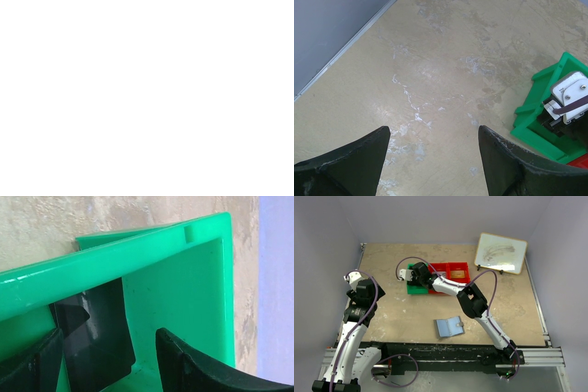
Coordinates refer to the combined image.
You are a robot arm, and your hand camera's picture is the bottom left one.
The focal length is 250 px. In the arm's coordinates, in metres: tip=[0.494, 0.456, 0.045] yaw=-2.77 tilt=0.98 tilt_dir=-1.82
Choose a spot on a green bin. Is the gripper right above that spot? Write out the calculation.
Green bin: pixel (201, 290)
Going straight down, the gripper lands at: (92, 328)
Offset right in the image ≈ 0.029 m
Offset up in the image ≈ 0.026 m
Image right, in the arm's axes = (cos(yaw), sin(yaw)) = (cos(-2.77), sin(-2.77)) = (-0.932, -0.363)
Image up, in the arm's axes = (-sin(yaw), cos(yaw)) = (0.363, -0.932)
Move = offset right × image right + offset up × image up = 0.029 × (-0.932, -0.363) + 0.026 × (0.363, -0.932) = (-0.018, -0.035) m
Target = tip + move = (0.494, 0.456) + (-0.018, -0.035) = (0.476, 0.421) m
Length of the move = √((-0.018)² + (-0.035)²) = 0.039 m
Lined up (within 0.02 m)? 0.039 ≥ 0.02, so no
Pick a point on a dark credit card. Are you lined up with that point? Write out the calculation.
Dark credit card: pixel (97, 341)
Going straight down, the gripper lands at: (92, 328)
Offset right in the image ≈ 0.004 m
Offset up in the image ≈ -0.010 m
Image right, in the arm's axes = (cos(yaw), sin(yaw)) = (cos(-2.77), sin(-2.77)) = (-0.932, -0.363)
Image up, in the arm's axes = (-sin(yaw), cos(yaw)) = (0.363, -0.932)
Move = offset right × image right + offset up × image up = 0.004 × (-0.932, -0.363) + (-0.010) × (0.363, -0.932) = (-0.007, 0.008) m
Target = tip + move = (0.494, 0.456) + (-0.007, 0.008) = (0.487, 0.464) m
Length of the move = √((-0.007)² + 0.008²) = 0.011 m
Lined up (within 0.02 m)? 0.011 < 0.02, so yes
